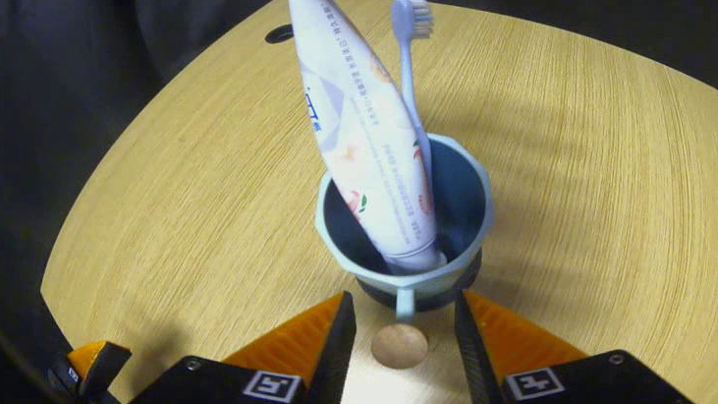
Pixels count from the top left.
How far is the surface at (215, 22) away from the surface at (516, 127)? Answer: Approximately 28.9 inches.
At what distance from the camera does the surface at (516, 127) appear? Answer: Approximately 10.4 inches.
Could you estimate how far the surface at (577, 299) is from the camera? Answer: Approximately 7.3 inches.
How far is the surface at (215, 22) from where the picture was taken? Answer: Approximately 23.4 inches.
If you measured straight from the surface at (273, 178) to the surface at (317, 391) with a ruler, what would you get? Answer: Approximately 9.4 inches.
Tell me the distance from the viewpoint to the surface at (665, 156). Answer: Approximately 8.1 inches.
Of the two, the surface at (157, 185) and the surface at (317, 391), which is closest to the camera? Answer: The surface at (317, 391).
